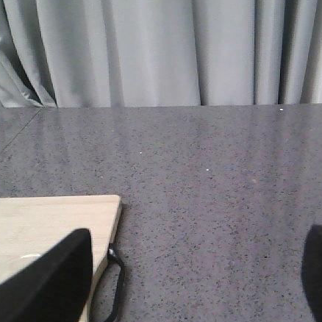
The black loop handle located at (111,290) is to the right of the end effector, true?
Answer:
no
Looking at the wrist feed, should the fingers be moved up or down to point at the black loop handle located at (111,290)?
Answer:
down
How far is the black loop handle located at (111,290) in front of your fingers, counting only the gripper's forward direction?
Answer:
181mm
